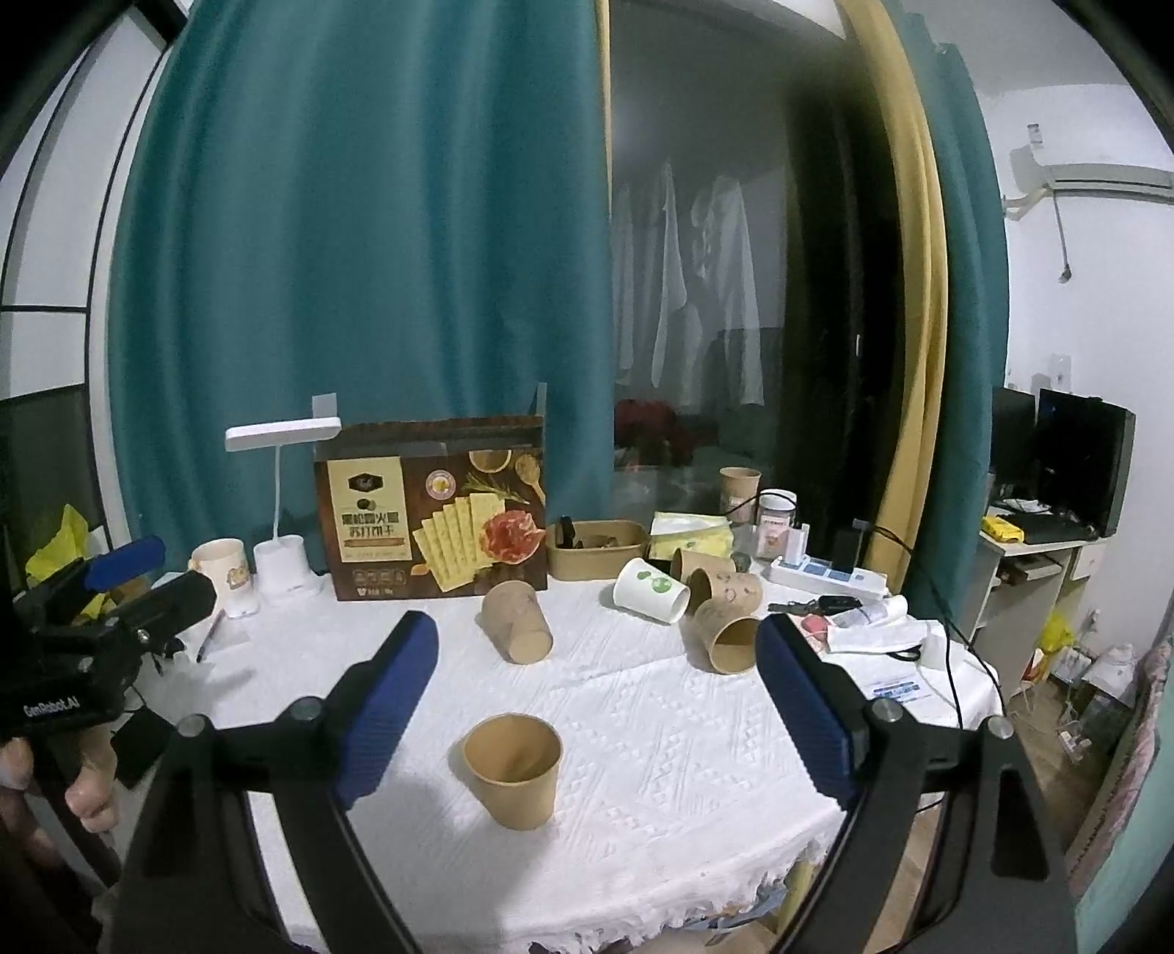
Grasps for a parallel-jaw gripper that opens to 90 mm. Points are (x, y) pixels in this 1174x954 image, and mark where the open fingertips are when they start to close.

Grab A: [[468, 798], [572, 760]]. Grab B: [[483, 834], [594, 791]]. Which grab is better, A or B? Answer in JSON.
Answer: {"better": "A", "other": "slips"}

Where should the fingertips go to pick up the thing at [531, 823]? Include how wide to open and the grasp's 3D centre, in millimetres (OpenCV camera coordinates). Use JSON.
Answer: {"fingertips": [[458, 775], [573, 762]], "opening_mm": 90, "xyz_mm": [-60, 213, 292]}

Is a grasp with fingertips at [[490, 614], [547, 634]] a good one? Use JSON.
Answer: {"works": false, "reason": "too_narrow"}

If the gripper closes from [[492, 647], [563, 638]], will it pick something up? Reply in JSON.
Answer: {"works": true}

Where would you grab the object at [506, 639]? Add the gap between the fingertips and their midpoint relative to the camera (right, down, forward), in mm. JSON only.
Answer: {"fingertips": [[484, 625], [548, 612]], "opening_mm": 84, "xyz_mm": [-96, 157, 531]}

